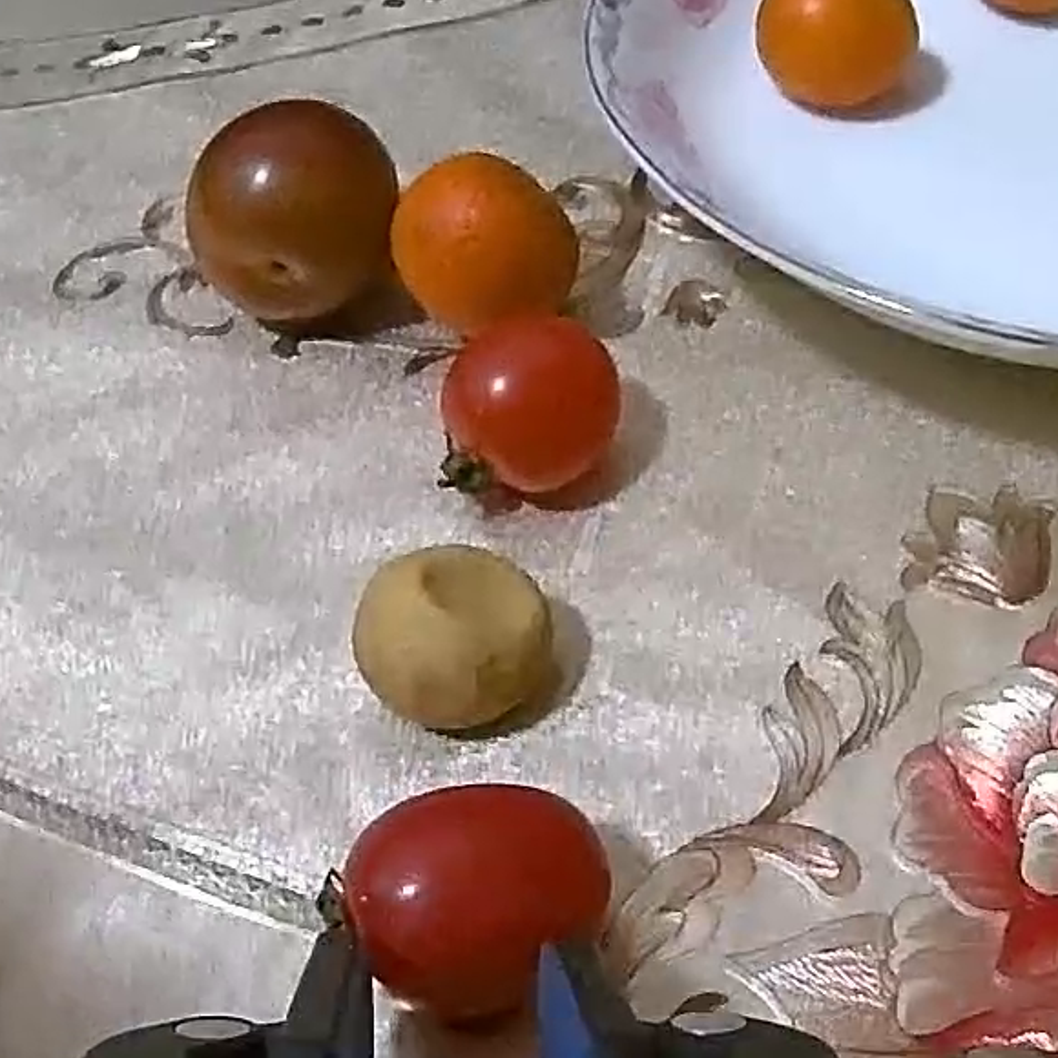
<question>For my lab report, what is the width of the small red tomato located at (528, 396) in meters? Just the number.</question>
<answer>0.029</answer>
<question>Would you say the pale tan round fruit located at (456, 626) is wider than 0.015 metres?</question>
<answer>yep</answer>
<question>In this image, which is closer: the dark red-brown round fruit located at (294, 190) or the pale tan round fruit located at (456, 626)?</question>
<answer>pale tan round fruit</answer>
